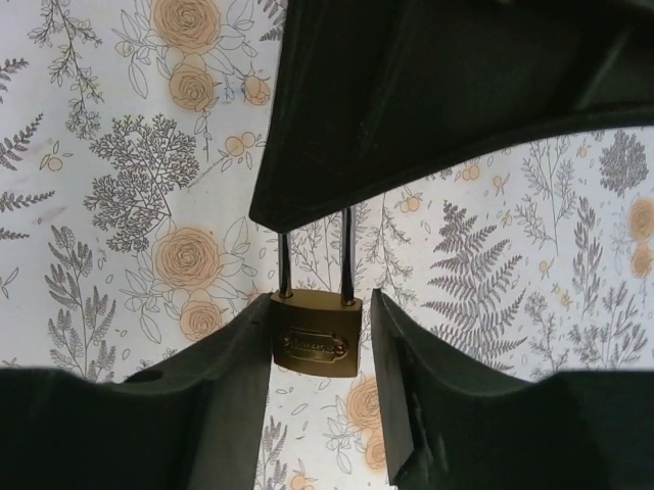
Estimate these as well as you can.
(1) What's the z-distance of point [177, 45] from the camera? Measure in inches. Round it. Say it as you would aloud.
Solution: nine inches
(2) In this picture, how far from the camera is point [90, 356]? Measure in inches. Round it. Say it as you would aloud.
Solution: nine inches
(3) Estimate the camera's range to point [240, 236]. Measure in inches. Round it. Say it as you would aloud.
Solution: ten inches
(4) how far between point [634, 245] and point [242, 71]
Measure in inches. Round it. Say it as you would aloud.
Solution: fifteen inches
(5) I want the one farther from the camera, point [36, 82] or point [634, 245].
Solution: point [634, 245]
